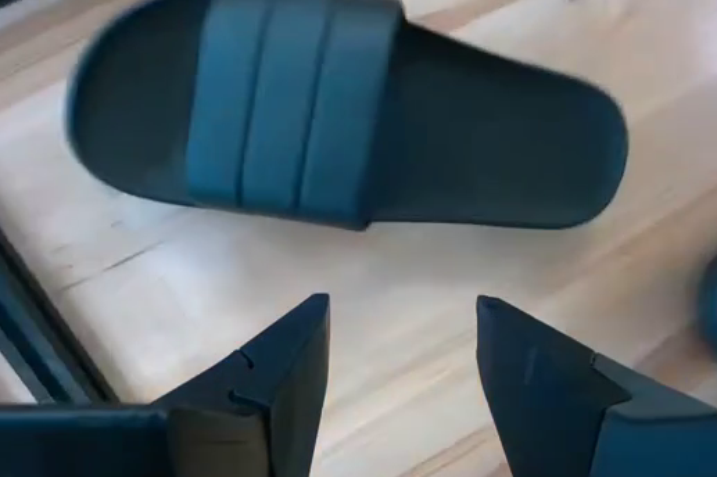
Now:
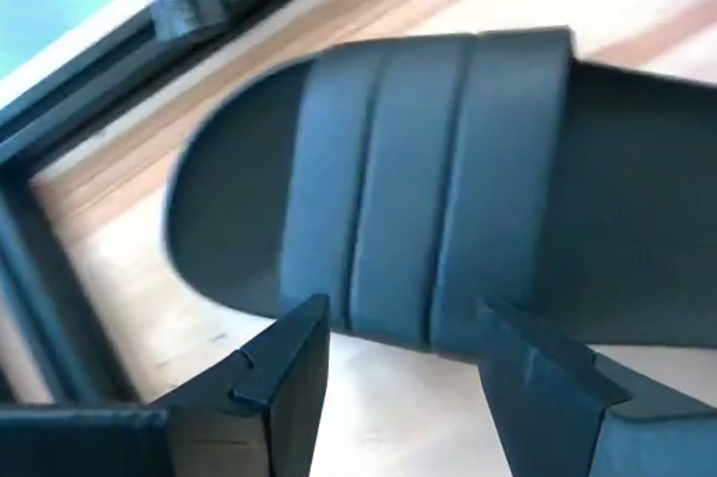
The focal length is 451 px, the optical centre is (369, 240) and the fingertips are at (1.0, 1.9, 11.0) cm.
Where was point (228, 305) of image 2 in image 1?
[130, 194]
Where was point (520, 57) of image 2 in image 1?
[367, 19]
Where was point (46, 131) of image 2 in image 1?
out of view
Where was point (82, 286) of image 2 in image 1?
out of view
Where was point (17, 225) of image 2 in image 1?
out of view
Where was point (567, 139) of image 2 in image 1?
[395, 80]
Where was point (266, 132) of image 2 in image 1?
[164, 45]
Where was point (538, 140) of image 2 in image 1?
[376, 79]
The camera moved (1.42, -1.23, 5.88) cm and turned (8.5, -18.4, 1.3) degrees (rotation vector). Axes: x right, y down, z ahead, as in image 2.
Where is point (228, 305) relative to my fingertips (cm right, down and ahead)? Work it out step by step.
Same point in image 1: (130, 194)
Lens distortion: small
Without the rotation = (130, 194) rotated by (-8.5, 18.4, -1.3) degrees = (294, 266)
Parallax in x = 294 - 228 = 66 px
Pixels from centre = 294 - 369 = -75 px
Depth = (focal length × move right - pixels from centre × move ahead) / parallax = (451 × 1.42 - (-75) × 5.88) / 66 = (640.42 - (-441)) / 66 = 1081.42 / 66 = 16.4 cm
Right of the camera = (x - centre x) × depth / focal length = (228 - 369) × 16.4 / 451 = -5.1 cm
Down from the camera = (y - centre y) × depth / focal length = (305 - 240) × 16.4 / 451 = 2.4 cm
From the fingertips = (right, down, depth) - fingertips = (-5.1, 2.4, 16.4) - (1.0, 1.9, 11.0) = (-6.1, 0.5, 5.4) cm
Between the fingers? no
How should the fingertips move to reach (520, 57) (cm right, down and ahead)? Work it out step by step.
Same point in image 1: (367, 19)
Lens distortion: small
Without the rotation = (367, 19) rotated by (-8.5, 18.4, -1.3) degrees = (508, 87)
Parallax in y = 87 - 57 = 30 px
Pixels from centre = 87 - 240 = -153 px
Depth = (focal length × move down - pixels from centre × move ahead) / parallax = (451 × (-1.23) - (-153) × 5.88) / 30 = (-554.73 - (-899.64)) / 30 = 344.91 / 30 = 11.5 cm
Right of the camera = (x - centre x) × depth / focal length = (520 - 369) × 11.5 / 451 = 3.9 cm
Down from the camera = (y - centre y) × depth / focal length = (57 - 240) × 11.5 / 451 = -4.7 cm
From the fingertips = (right, down, depth) - fingertips = (3.9, -4.7, 11.5) - (1.0, 1.9, 11.0) = (2.9, -6.6, 0.5) cm
Between the fingers? no
